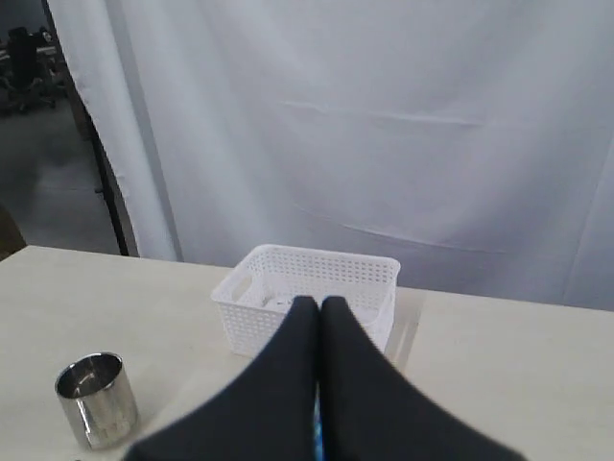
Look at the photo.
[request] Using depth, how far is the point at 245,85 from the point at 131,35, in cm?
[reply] 26.6
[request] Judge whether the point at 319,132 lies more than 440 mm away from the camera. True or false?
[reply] True
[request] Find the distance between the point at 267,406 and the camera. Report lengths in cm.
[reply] 6.8
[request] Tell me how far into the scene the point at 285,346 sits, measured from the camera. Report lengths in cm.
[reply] 8.9
